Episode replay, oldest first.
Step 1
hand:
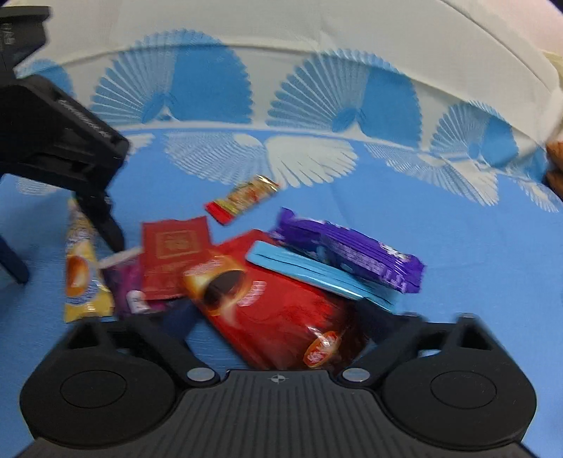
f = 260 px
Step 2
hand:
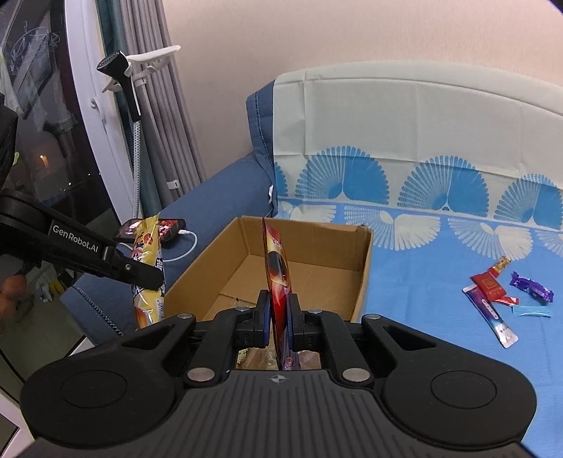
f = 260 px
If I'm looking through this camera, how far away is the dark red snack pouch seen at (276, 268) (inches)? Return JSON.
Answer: {"value_in": 5.1}
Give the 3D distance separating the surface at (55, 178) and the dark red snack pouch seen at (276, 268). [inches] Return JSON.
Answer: {"value_in": 59.8}
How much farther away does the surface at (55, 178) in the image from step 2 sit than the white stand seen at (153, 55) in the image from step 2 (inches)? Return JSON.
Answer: {"value_in": 16.9}
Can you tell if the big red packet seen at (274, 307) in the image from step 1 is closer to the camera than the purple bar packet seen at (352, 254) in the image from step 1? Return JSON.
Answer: {"value": true}
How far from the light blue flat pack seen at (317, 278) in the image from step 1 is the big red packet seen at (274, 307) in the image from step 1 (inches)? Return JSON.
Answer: {"value_in": 1.2}
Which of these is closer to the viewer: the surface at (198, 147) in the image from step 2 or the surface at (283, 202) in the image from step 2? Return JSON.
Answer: {"value": "surface at (283, 202) in the image from step 2"}
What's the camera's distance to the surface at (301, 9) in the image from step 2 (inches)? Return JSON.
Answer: {"value_in": 24.3}
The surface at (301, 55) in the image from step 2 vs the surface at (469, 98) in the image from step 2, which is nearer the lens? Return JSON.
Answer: {"value": "surface at (469, 98) in the image from step 2"}
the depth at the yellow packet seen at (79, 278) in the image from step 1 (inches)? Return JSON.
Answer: {"value_in": 5.0}
